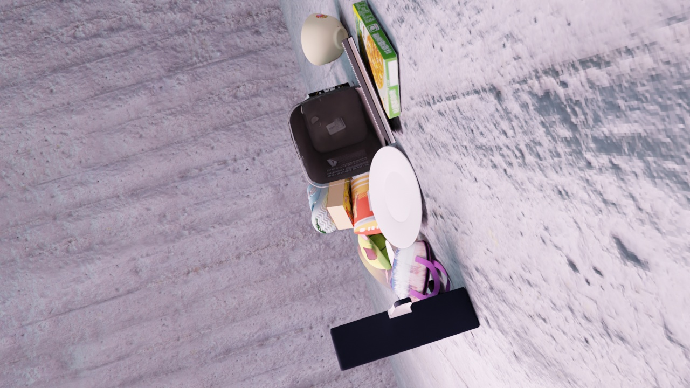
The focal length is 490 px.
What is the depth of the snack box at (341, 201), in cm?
119.0
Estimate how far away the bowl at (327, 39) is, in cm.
114.1
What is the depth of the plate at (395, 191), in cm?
100.4
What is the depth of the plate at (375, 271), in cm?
146.5
